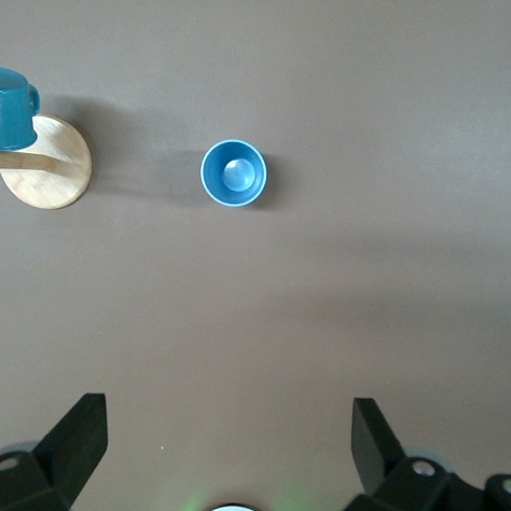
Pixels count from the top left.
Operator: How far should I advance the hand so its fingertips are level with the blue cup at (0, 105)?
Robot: Projected onto the approach axis, the distance from the fingertips to the blue cup at (0, 105) comes to 290 mm.
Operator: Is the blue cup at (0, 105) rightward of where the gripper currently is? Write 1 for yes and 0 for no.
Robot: 0
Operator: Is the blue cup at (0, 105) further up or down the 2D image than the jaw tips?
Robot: In the 2D image, the blue cup at (0, 105) appears further up.
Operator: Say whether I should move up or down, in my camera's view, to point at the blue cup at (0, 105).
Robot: To be aimed dead at the blue cup at (0, 105), I should move in my camera view up.
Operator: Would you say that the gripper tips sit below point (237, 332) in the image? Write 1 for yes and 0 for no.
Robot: 1.
